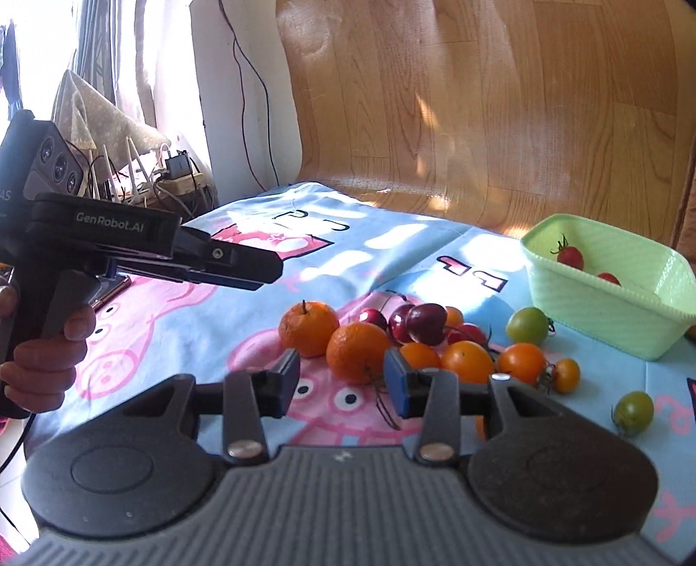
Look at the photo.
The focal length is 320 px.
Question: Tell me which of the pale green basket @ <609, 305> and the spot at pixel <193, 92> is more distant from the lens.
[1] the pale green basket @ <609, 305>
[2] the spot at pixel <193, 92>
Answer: [2]

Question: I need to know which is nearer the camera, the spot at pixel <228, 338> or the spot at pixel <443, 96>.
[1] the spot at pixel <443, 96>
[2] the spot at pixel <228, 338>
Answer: [2]

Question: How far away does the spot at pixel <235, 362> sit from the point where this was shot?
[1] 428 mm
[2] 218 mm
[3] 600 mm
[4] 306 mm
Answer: [2]

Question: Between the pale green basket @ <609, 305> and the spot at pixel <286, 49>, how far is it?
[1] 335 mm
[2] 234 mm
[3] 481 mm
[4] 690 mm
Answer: [4]

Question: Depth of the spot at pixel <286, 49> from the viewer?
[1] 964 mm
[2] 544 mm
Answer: [2]

